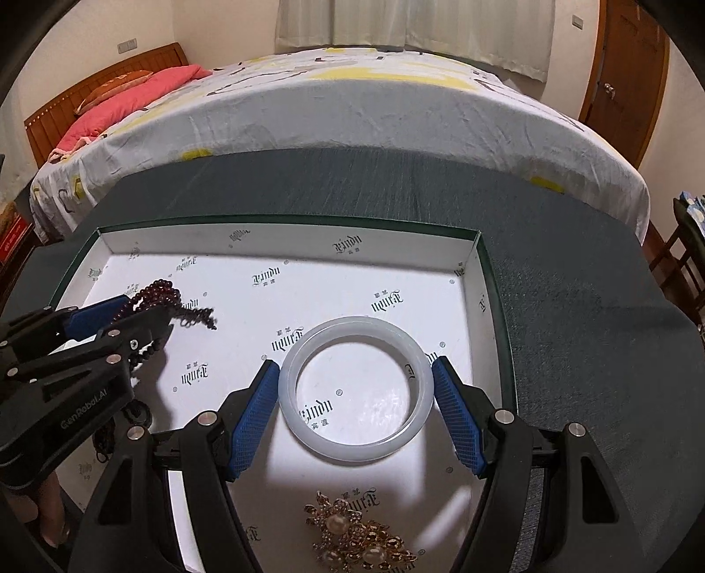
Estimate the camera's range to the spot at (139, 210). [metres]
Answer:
approximately 0.261 metres
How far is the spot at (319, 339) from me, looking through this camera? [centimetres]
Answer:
approximately 13.2 centimetres
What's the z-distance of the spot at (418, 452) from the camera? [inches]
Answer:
approximately 4.2 inches
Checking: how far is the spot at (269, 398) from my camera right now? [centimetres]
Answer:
approximately 10.3 centimetres
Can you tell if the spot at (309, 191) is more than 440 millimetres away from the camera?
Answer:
nope
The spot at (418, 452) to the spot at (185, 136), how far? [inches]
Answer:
approximately 21.0 inches
